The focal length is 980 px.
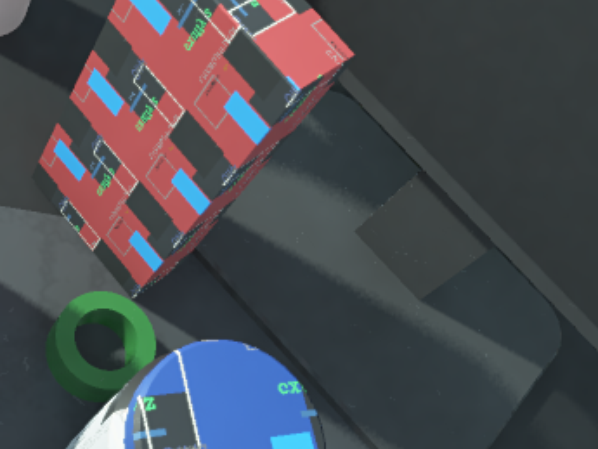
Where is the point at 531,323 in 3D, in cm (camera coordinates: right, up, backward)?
(14.0, -6.0, -61.4)

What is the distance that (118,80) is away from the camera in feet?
1.385

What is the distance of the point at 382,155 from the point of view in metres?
0.624

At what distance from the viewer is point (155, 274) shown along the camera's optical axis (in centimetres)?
48.9

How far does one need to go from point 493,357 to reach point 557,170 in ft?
0.518

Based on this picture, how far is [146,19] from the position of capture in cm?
39.1

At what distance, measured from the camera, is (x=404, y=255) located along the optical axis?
0.569 m

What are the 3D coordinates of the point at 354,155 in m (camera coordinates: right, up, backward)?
(0.034, 0.043, -0.613)

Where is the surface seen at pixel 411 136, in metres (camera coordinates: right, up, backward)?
(0.057, 0.046, -0.508)

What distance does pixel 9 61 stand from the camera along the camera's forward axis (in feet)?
1.775

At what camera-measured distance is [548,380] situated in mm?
616

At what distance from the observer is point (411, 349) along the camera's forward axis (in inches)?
22.13

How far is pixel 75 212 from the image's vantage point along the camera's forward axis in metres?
0.498
